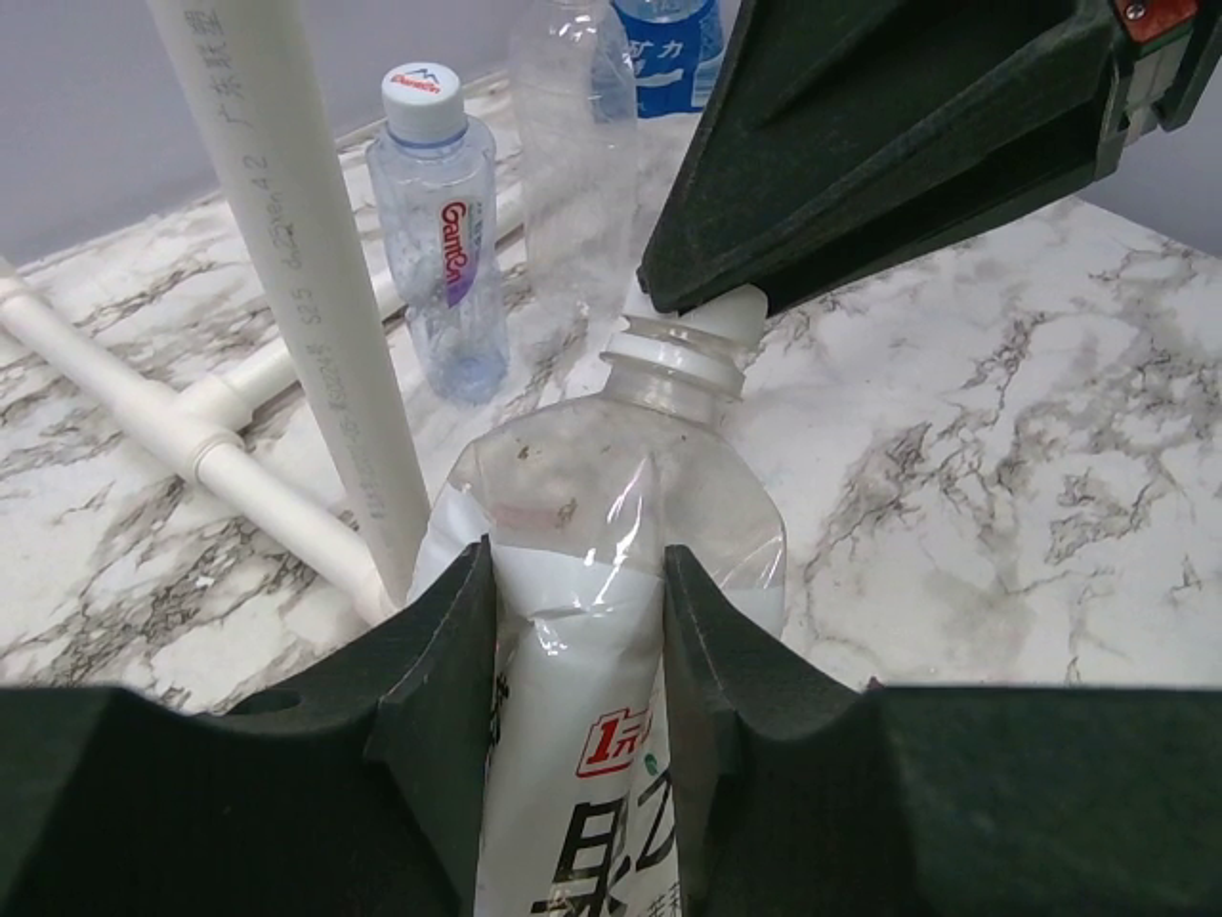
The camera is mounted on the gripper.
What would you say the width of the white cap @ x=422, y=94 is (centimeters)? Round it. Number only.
3

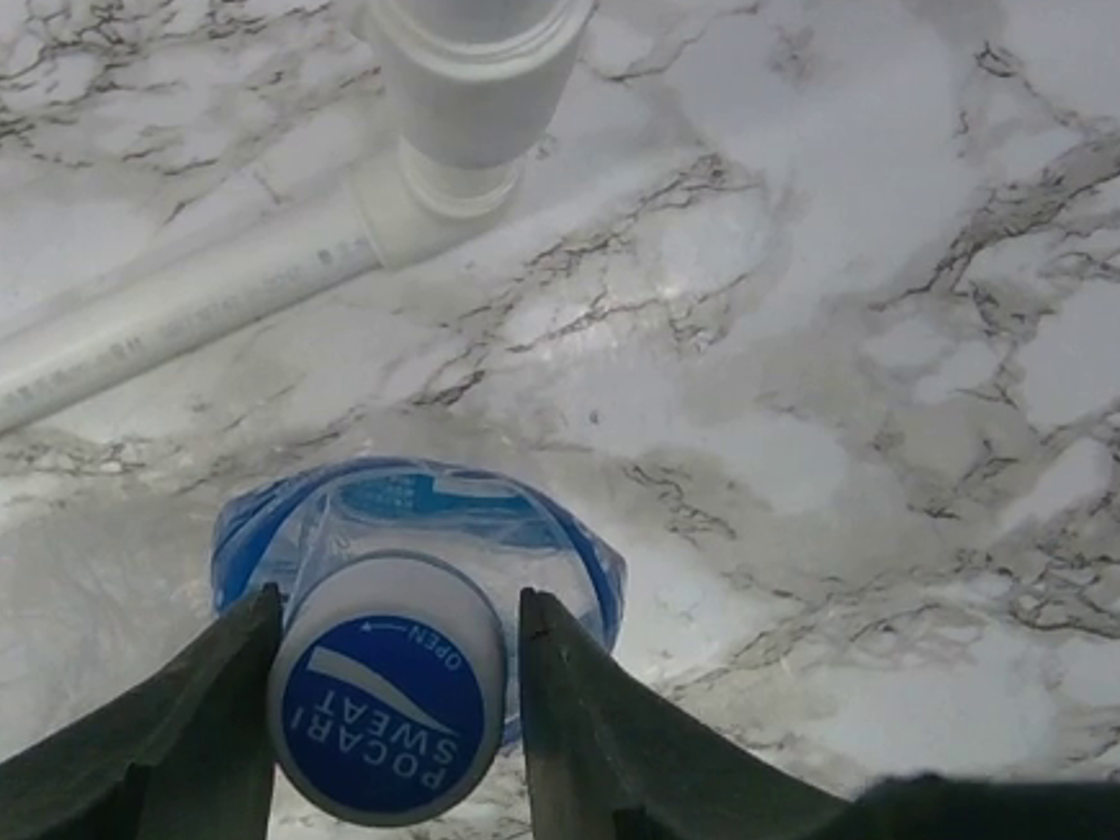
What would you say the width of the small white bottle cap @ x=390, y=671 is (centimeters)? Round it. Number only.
3

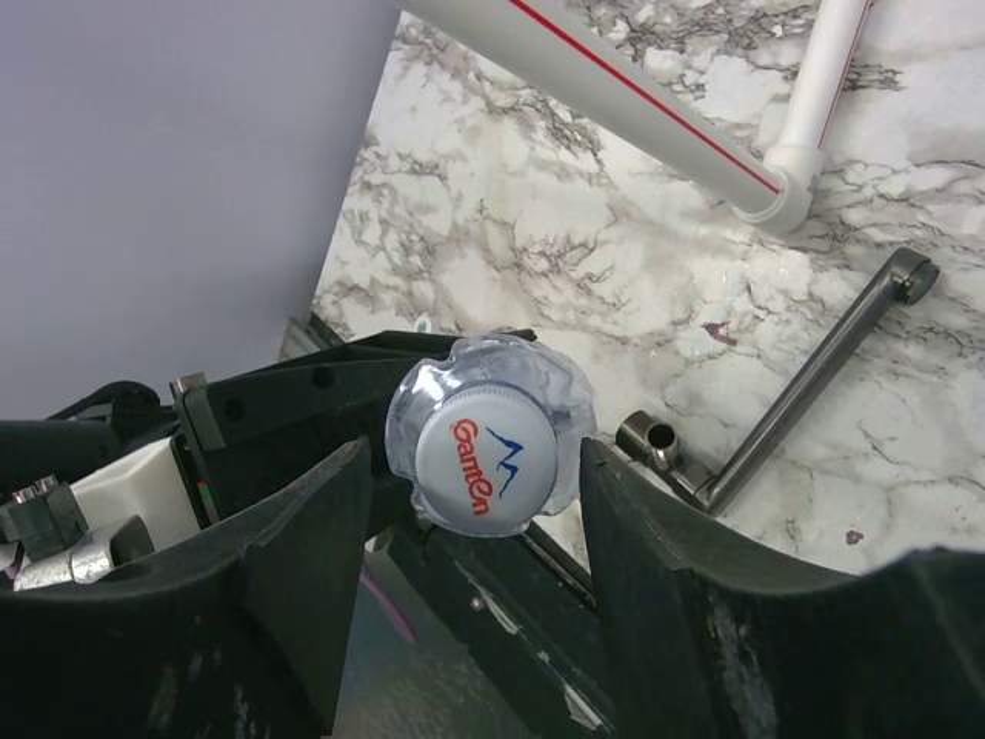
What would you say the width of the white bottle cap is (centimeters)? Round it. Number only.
3

